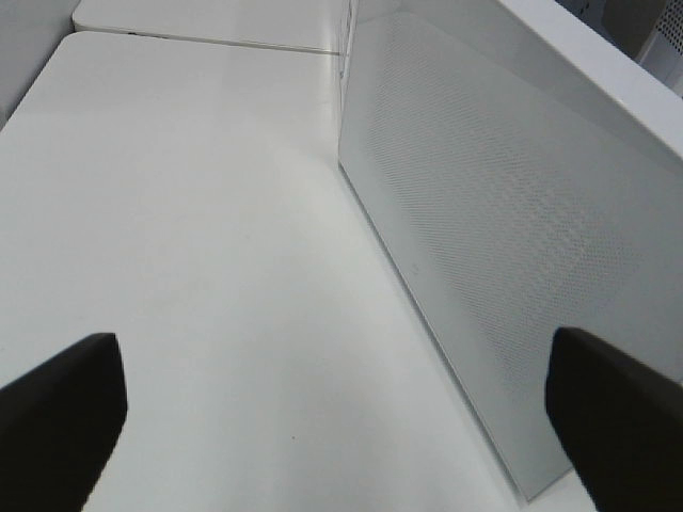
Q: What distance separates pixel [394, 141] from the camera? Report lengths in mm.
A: 418 millimetres, roughly.
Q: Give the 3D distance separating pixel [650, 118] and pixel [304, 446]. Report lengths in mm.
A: My estimate is 280 millimetres.
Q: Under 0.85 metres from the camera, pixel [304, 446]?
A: Yes
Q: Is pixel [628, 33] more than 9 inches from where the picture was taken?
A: Yes
